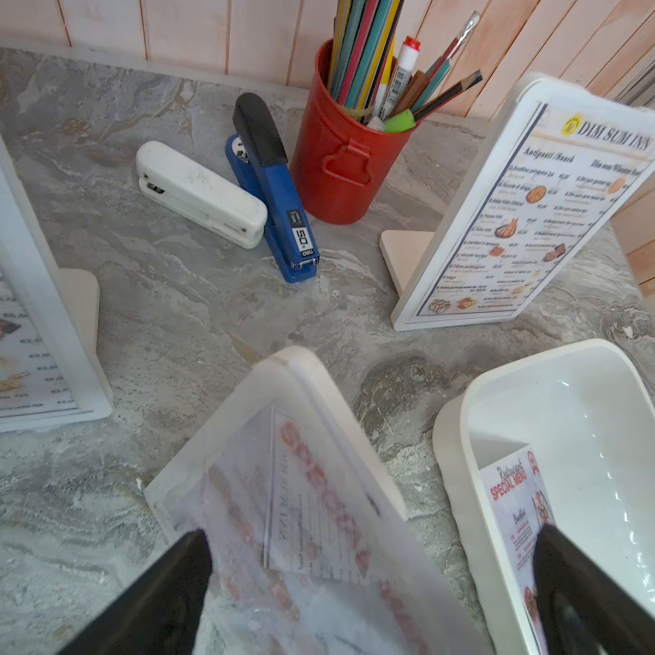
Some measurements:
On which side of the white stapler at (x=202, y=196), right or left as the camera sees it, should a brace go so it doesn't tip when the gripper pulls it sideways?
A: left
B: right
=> B: right
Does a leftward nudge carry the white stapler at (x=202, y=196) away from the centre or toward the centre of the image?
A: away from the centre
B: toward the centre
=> A: away from the centre
